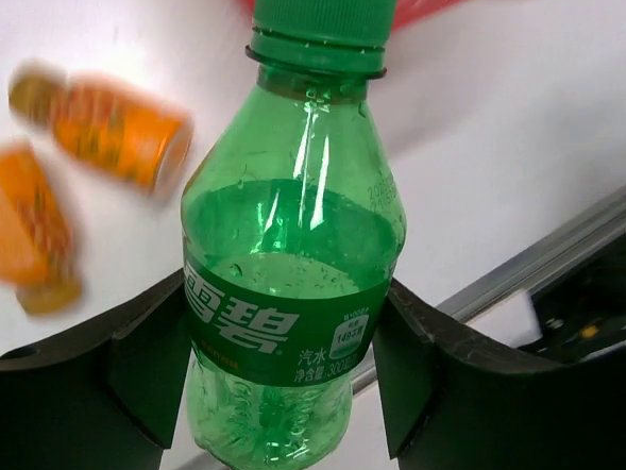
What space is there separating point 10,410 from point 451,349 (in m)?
0.07

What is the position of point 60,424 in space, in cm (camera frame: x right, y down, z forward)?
(-3.9, 2.9, 6.2)

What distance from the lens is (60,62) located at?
1.006ft

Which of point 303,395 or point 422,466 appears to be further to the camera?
point 303,395

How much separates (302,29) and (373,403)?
1.321 ft

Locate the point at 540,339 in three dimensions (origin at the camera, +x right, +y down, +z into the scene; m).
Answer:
(0.257, 0.118, 0.477)

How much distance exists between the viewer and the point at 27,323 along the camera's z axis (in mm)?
314

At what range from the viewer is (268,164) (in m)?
0.09

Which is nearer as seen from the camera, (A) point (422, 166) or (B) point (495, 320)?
(A) point (422, 166)

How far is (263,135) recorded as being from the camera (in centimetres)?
9.1

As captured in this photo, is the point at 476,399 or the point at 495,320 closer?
the point at 476,399

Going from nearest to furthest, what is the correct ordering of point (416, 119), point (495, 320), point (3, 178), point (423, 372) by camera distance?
1. point (423, 372)
2. point (3, 178)
3. point (416, 119)
4. point (495, 320)

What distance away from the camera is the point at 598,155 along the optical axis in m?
0.50

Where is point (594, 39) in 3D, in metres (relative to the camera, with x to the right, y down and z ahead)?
(0.323, -0.224, 0.484)

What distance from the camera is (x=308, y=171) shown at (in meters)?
0.09

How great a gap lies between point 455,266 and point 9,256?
391mm

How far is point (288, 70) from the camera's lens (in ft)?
0.28

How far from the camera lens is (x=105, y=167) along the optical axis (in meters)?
0.28

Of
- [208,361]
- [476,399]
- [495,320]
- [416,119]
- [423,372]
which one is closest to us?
[476,399]

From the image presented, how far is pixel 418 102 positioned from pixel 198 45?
0.21 meters

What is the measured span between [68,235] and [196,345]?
21.7 cm

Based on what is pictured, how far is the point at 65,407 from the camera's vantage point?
0.06m

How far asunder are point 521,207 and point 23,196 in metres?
0.46
